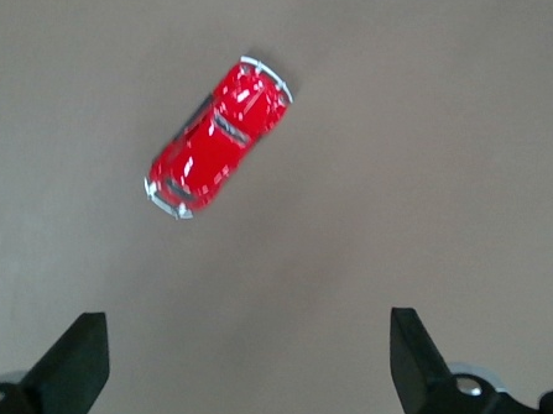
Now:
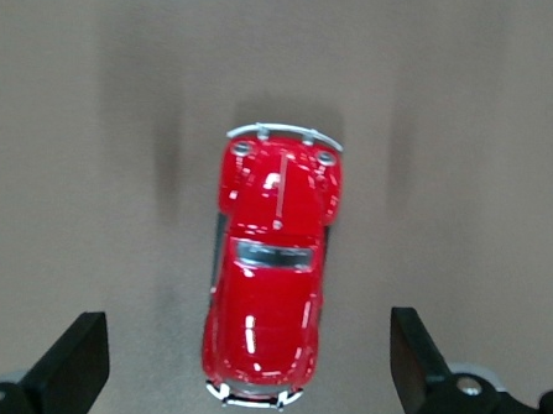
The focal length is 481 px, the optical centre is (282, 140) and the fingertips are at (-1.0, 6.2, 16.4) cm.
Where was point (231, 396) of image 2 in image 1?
[156, 192]
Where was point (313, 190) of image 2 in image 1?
[266, 114]
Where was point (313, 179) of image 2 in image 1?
[269, 108]
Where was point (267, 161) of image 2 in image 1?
[252, 84]
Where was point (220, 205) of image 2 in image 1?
[215, 91]
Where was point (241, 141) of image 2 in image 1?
[246, 66]
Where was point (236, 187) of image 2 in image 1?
[229, 86]
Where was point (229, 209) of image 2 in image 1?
[218, 95]
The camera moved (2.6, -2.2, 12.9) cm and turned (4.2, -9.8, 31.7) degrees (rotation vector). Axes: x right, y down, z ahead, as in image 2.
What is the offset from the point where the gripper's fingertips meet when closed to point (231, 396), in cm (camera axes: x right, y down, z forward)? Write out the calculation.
Same point in image 1: (156, 192)
Lens distortion: small
Corrected for the turn = (156, 192) rotated by (-4.2, 9.8, -31.7) degrees = (290, 261)
Parallax in y = 261 - 396 = -135 px
Pixels from centre = 261 - 140 = 121 px
Depth = (focal length * move down - pixels from centre * move ahead) / parallax = (481 * (-2.2) - 121 * 12.9) / (-135) = (-1058.2 - 1560.9) / (-135) = -2619.1 / (-135) = 19.4 cm
Right of the camera = (x - centre x) * depth / focal length = (231 - 282) * 19.4 / 481 = -2.1 cm
Down from the camera = (y - centre y) * depth / focal length = (396 - 140) * 19.4 / 481 = 10.3 cm
Offset = (right, down, depth) - fingertips = (-2.1, 10.3, 19.4) - (-1.0, 6.2, 16.4) = (-1.1, 4.1, 3.0) cm
Would the fingertips close on that exact spot? no
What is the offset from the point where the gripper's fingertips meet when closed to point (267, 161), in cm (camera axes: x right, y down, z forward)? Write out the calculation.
Same point in image 1: (252, 84)
Lens distortion: small
Corrected for the turn = (252, 84) rotated by (-4.2, 9.8, -31.7) degrees = (315, 120)
Parallax in x = 315 - 267 = 48 px
Pixels from centre = 315 - 282 = 33 px
Depth = (focal length * move right - pixels from centre * move ahead) / parallax = (481 * 2.6 - 33 * 12.9) / 48 = (1250.6 - 425.7) / 48 = 824.9 / 48 = 17.2 cm
Right of the camera = (x - centre x) * depth / focal length = (267 - 282) * 17.2 / 481 = -0.5 cm
Down from the camera = (y - centre y) * depth / focal length = (161 - 140) * 17.2 / 481 = 0.8 cm
Offset = (right, down, depth) - fingertips = (-0.5, 0.8, 17.2) - (-1.0, 6.2, 16.4) = (0.5, -5.4, 0.8) cm
Would the fingertips close on that exact spot? no
